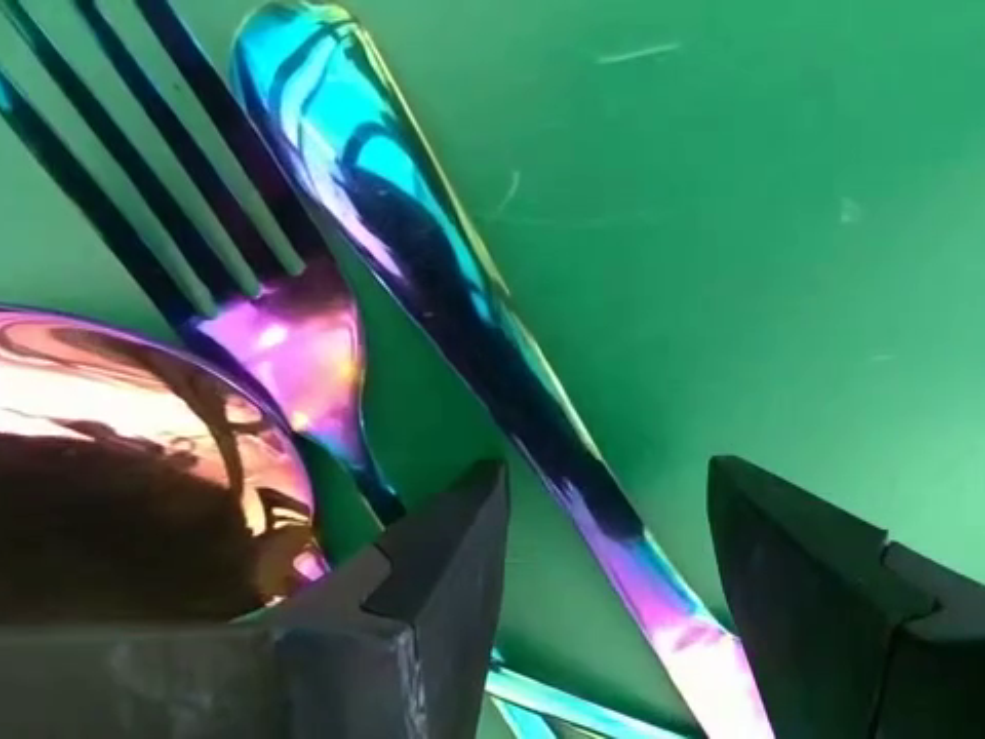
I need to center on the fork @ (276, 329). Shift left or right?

Left, judging by the image.

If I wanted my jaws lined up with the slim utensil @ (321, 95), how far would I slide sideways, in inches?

1.6 inches to the left to line up with the slim utensil @ (321, 95).

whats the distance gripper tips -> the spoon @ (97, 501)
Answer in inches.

My estimate: 2.9 inches.

